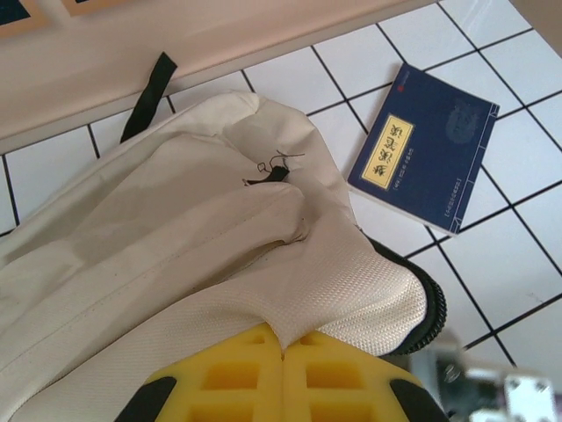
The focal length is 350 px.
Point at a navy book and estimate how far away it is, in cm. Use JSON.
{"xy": [426, 145], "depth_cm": 39.8}
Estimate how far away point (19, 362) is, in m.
0.27
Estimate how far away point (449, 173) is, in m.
0.39
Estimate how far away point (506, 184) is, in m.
0.39
